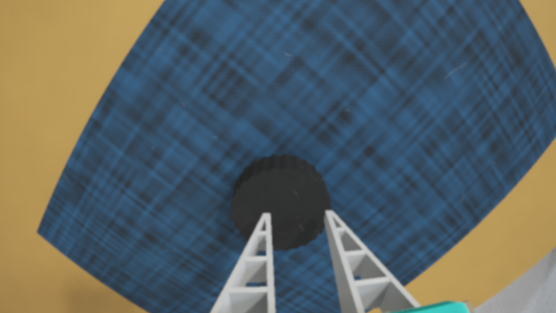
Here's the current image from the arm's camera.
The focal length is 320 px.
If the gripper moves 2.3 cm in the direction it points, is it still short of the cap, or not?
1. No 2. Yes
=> 1. No
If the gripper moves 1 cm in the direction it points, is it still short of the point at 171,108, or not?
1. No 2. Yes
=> 2. Yes
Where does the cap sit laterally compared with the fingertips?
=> Left by 0.7 cm
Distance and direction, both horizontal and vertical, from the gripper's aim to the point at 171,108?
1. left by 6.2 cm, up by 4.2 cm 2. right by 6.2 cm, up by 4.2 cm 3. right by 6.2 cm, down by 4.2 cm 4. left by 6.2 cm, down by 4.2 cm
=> 1. left by 6.2 cm, up by 4.2 cm
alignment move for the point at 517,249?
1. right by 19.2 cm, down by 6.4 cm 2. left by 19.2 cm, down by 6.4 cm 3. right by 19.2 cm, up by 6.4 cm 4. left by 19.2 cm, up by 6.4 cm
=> 1. right by 19.2 cm, down by 6.4 cm
